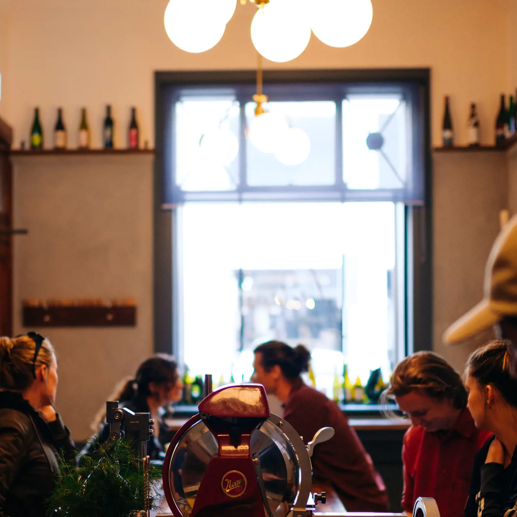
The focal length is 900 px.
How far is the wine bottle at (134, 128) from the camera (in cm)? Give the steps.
Edges: (133, 106), (133, 149)
Real span ≈ 30.1 cm
Apparent span = 149 - 106 = 43 px
Distance = focal length · real span / apparent span = 900 · 30.1 / 43 = 630.0 cm
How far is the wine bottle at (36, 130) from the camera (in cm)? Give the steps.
Edges: (37, 107), (37, 149)
Real span ≈ 29.5 cm
Apparent span = 149 - 107 = 42 px
Distance = focal length · real span / apparent span = 900 · 29.5 / 42 = 632.1 cm
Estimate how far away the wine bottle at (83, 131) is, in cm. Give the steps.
Edges: (84, 107), (84, 148)
Real span ≈ 29.0 cm
Apparent span = 148 - 107 = 41 px
Distance = focal length · real span / apparent span = 900 · 29.0 / 41 = 636.6 cm
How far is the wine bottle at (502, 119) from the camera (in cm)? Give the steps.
Edges: (502, 94), (501, 145)
Real span ≈ 35.4 cm
Apparent span = √((502 - 501)² + (145 - 94)²) = 51 px
Distance = focal length · real span / apparent span = 900 · 35.4 / 51 = 624.7 cm
